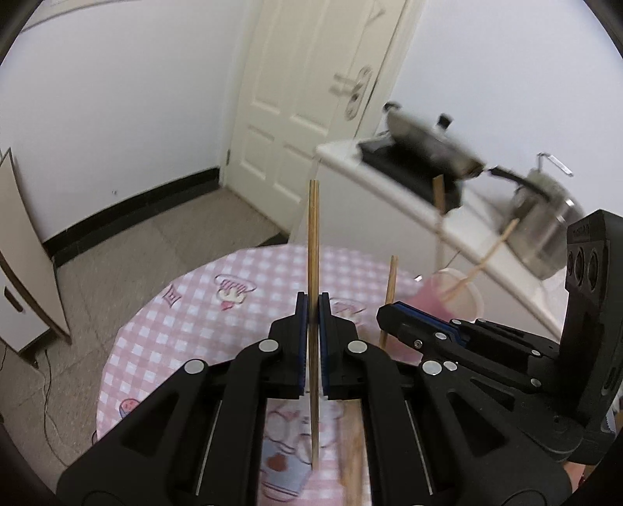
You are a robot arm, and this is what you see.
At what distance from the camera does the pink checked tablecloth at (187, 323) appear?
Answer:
24 cm
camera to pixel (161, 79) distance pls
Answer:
85 cm
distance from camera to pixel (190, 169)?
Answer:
142 cm
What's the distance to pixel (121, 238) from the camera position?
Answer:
103 cm
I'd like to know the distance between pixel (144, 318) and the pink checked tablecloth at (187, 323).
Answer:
6 cm
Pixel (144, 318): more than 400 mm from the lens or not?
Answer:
no
